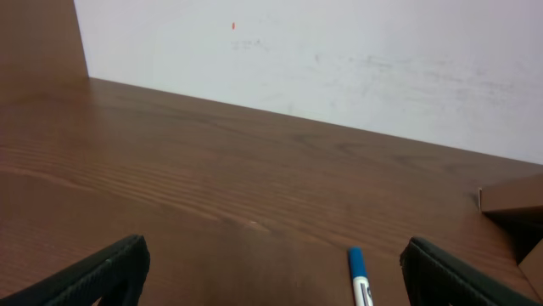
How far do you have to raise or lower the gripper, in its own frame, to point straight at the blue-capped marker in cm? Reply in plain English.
Viewed through the wrist-mounted camera, the blue-capped marker is displaced vertically from the gripper's boresight by 15.5 cm down.

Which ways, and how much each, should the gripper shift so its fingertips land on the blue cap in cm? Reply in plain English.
Seen from the gripper's frame, the fingertips reach the blue cap by moving 8.9 cm right, 15.5 cm down and 15.0 cm forward.

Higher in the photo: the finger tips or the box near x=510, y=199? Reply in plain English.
The box near x=510, y=199 is higher in the photo.

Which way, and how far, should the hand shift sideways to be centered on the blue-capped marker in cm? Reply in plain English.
Measured left/right from the fingertips, the blue-capped marker sits 8.4 cm right.

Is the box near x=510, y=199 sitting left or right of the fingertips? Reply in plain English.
The lateral correction needed for the box is to the right.

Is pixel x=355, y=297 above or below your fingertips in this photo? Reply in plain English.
Pixel x=355, y=297 appears below the fingertips in the photo.

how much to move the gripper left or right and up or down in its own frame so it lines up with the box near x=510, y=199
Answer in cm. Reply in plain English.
Aligning the claw with the box near x=510, y=199 in the end effector's frame takes 32.7 cm right and 15.0 cm down.

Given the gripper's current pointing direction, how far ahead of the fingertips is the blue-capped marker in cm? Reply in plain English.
Moving straight along its axis, the tool tip reaches the level of the blue-capped marker after 11.0 cm.

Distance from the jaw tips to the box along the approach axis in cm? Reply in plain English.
The approach-axis offset between the TCP and the box is 24.1 cm.

